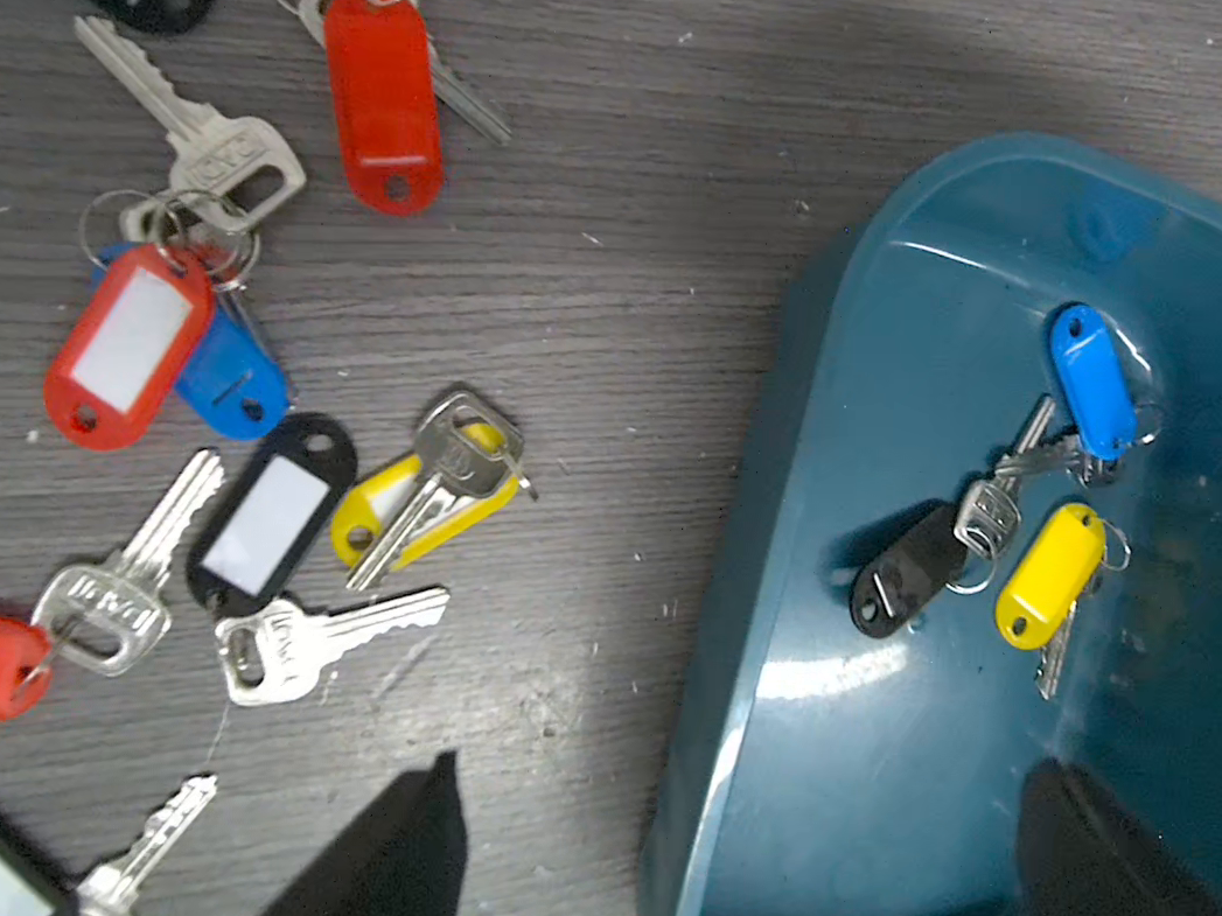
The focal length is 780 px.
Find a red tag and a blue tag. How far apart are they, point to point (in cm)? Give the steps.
Red tag: pixel (134, 338), depth ≈ 17.0 cm
Blue tag: pixel (1083, 344), depth ≈ 24.8 cm
Difference across the image ≈ 24.2 cm
Depth difference = 24.8 - 17.0 = 7.8 cm
Straight-line distance = √(difference across the image² + depth difference²) = √(24.2² + 7.8²) = 25.4 cm
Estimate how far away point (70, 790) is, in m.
0.183
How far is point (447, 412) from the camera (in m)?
0.198
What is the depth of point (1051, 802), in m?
0.089
